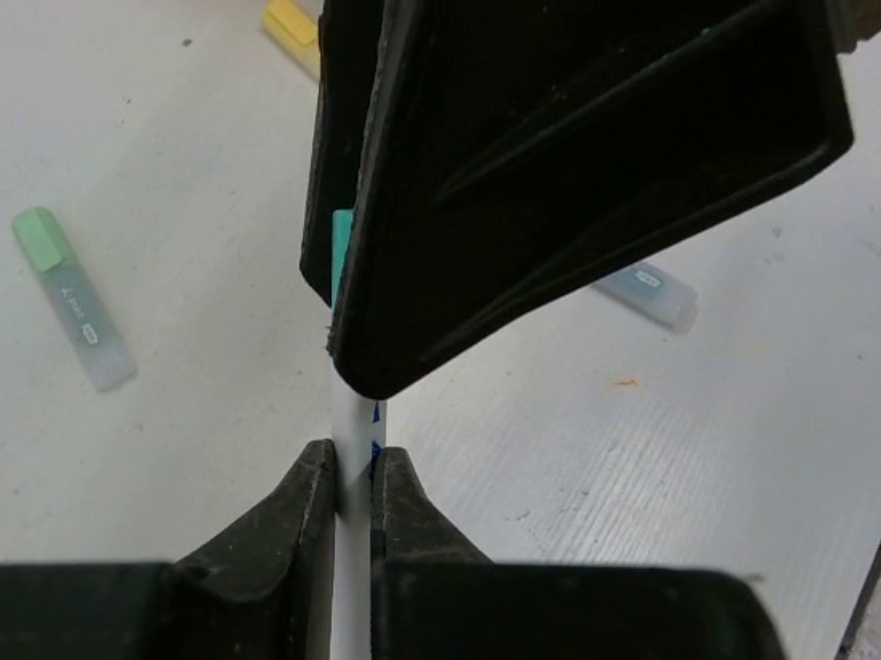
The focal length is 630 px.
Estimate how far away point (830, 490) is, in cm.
31.0
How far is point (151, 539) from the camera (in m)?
0.313
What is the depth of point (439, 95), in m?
0.083
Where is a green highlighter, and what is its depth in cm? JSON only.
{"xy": [101, 351], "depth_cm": 32.9}
